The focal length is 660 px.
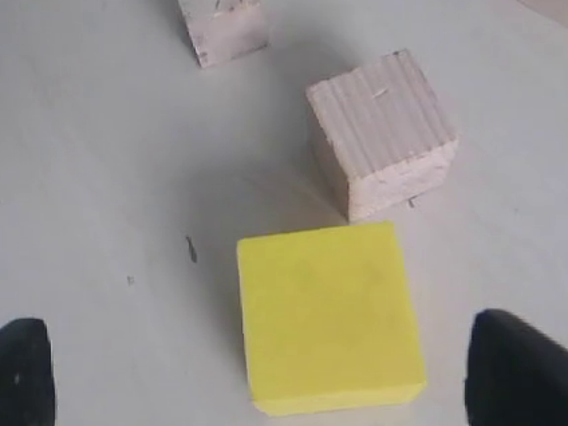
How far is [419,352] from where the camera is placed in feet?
0.761

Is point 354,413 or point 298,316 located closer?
point 298,316

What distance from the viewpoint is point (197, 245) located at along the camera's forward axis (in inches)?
12.64

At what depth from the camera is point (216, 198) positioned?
1.080 feet

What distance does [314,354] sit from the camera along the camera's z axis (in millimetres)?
234

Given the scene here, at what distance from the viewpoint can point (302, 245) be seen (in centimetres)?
25.0

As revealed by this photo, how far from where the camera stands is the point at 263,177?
331 millimetres

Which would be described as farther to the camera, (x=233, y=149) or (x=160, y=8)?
(x=160, y=8)

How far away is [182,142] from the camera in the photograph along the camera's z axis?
1.125 ft

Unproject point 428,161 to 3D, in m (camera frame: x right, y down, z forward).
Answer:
(0.061, -0.022, 0.283)

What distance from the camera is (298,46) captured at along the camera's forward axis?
0.358 meters

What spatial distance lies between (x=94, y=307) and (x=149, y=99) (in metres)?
0.115

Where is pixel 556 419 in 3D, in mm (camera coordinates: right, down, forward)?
(36, 28, 93)

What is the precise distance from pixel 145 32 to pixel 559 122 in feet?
0.739

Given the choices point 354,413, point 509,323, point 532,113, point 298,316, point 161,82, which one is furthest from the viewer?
point 161,82

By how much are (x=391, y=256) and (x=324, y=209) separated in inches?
3.20

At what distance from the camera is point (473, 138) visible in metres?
0.328

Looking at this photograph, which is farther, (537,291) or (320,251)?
(537,291)

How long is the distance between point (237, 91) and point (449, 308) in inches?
6.06

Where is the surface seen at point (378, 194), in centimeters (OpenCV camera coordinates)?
(4.2, -0.8, 29.8)

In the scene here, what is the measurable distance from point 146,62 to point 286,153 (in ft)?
0.326

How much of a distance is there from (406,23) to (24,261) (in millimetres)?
235

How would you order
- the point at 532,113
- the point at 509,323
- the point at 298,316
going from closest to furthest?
the point at 509,323 < the point at 298,316 < the point at 532,113
